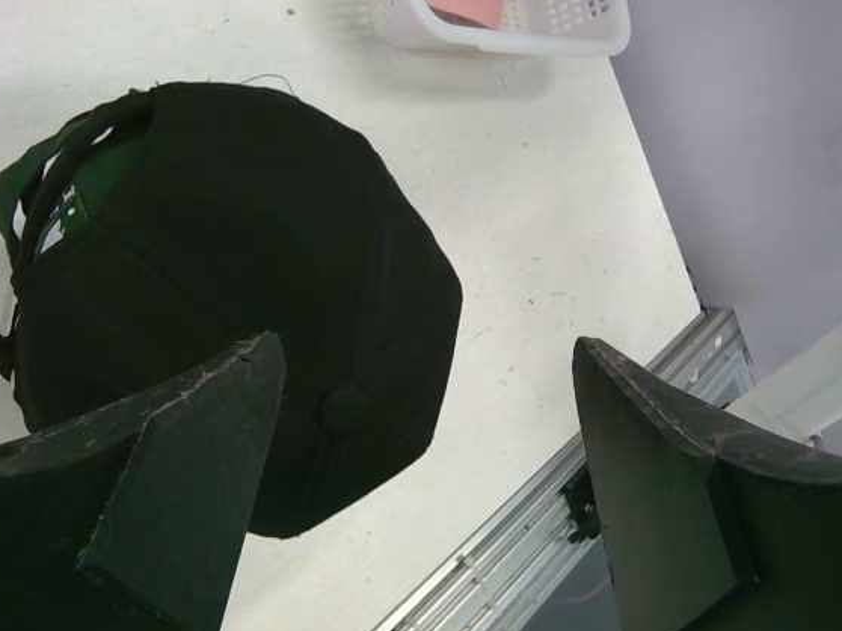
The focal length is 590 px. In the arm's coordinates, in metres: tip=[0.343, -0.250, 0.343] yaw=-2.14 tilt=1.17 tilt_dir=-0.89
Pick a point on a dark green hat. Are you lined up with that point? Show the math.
Dark green hat: at (20, 201)
Spot straight below the gripper: (315, 360)
Offset right in the image ≈ -0.089 m
Offset up in the image ≈ 0.064 m
Image right, in the arm's axes = (cos(yaw), sin(yaw)) = (cos(-2.14), sin(-2.14)) = (-0.539, -0.842)
Image up, in the arm's axes = (-sin(yaw), cos(yaw)) = (0.842, -0.539)
Move = offset right × image right + offset up × image up = -0.089 × (-0.539, -0.842) + 0.064 × (0.842, -0.539) = (0.102, 0.040) m
New position = tip + move = (0.343, -0.250) + (0.102, 0.040) = (0.445, -0.210) m
Distance to move = √(0.102² + 0.040²) = 0.110 m
Lined up (within 0.02 m)? 0.110 ≥ 0.02, so no
